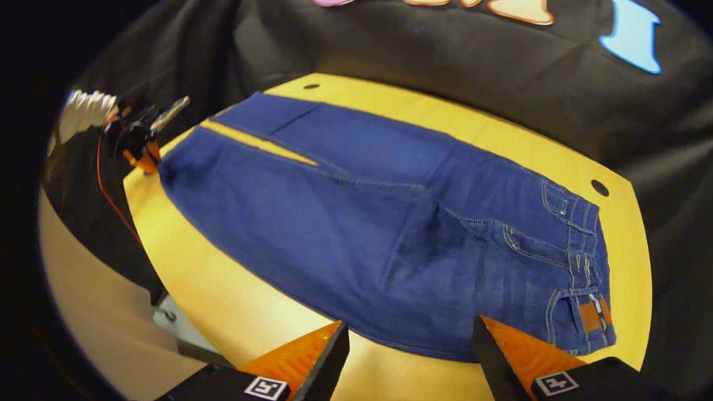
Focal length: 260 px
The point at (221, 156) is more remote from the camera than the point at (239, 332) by 219 mm.
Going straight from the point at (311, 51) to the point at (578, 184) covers 850 mm.
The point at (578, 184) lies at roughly 346 mm from the camera.
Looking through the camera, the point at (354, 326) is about 220 mm away.
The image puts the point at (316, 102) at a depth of 565 mm.
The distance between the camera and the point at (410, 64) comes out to 552 mm.
